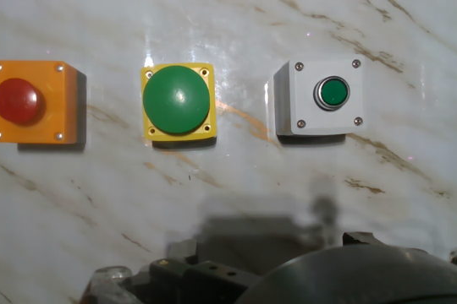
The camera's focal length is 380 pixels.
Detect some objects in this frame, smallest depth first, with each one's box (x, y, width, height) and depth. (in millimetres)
- yellow green push button: [143, 66, 67, 68], 342 mm
- yellow green push button: [314, 76, 36, 35], 345 mm

